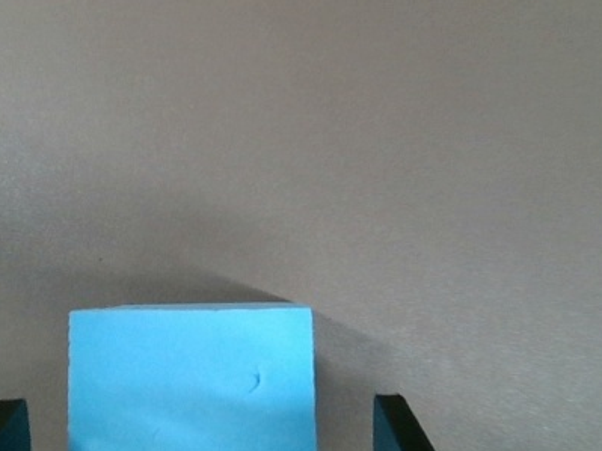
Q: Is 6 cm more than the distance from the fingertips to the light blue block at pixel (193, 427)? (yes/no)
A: yes
